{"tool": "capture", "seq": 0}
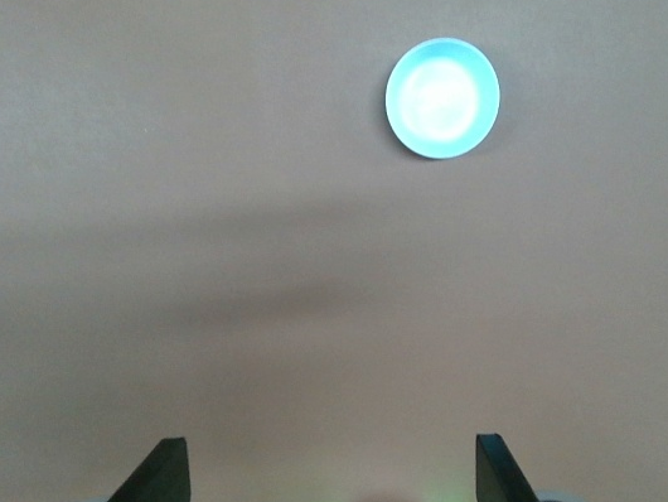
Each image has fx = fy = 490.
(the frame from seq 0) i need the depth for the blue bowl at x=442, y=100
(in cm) 54.6
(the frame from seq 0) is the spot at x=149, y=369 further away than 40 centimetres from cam yes
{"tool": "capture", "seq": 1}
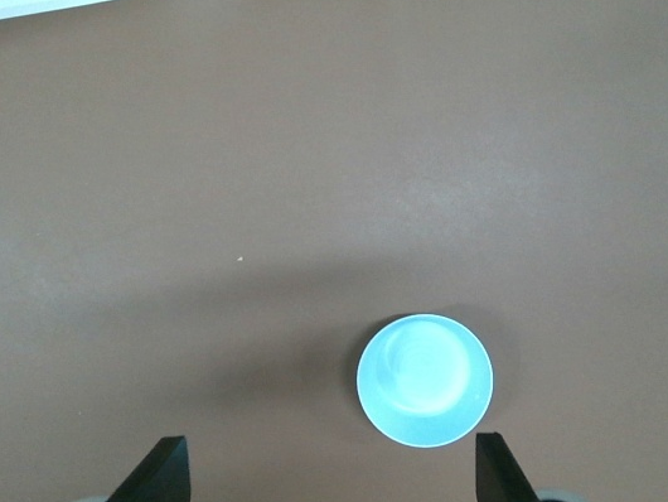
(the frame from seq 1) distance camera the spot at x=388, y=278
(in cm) 46.7
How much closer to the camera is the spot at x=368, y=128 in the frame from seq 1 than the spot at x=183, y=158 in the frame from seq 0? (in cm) 12.8
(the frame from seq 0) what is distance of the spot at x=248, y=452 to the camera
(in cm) 68.7
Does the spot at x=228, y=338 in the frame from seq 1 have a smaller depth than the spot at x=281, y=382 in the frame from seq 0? yes
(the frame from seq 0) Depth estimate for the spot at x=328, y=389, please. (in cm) 65.2
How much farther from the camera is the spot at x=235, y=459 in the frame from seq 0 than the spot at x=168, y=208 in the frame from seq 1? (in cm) 20.7
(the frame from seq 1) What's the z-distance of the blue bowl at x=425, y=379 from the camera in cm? 46.2
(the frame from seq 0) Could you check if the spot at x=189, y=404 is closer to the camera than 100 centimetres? yes
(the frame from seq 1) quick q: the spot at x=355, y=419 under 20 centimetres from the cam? no
